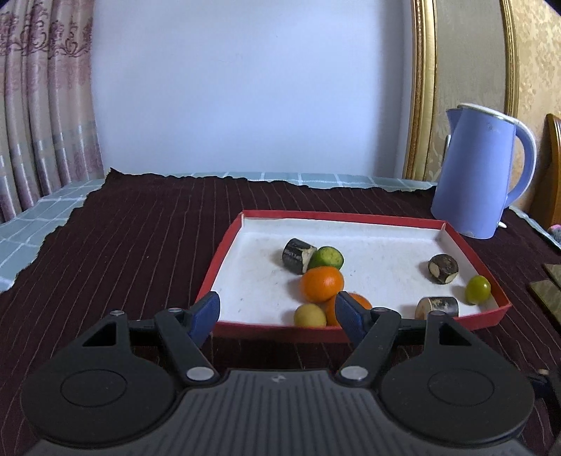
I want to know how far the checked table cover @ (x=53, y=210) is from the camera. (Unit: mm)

458mm

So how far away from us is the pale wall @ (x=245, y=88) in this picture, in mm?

763mm

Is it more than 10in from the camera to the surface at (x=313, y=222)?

yep

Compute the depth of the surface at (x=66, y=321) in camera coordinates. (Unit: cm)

20.7cm

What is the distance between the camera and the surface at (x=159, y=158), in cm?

92.2cm

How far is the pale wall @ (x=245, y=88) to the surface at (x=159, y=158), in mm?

433mm

